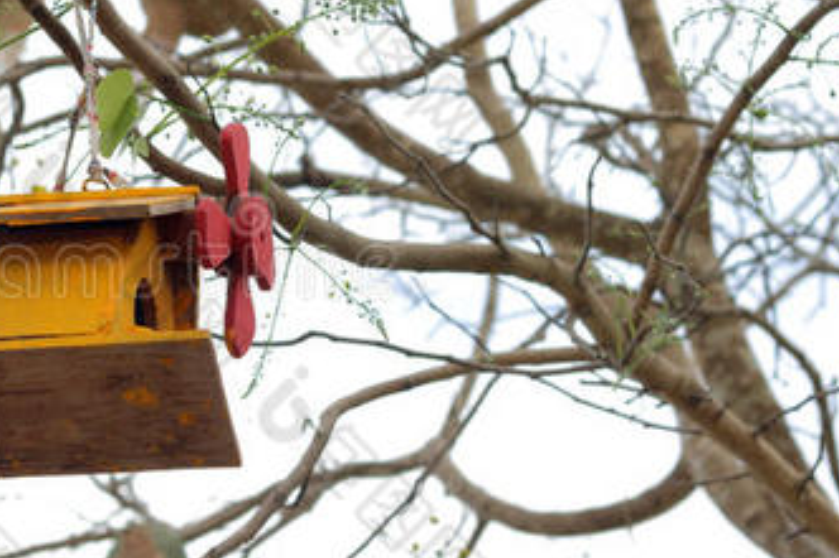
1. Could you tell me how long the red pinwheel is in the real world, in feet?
About 0.6 ft
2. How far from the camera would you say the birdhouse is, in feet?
About 6.0 ft
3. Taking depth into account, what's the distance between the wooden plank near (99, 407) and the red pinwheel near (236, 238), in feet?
About 0.6 ft
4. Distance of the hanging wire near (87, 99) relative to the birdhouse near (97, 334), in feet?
About 0.6 ft
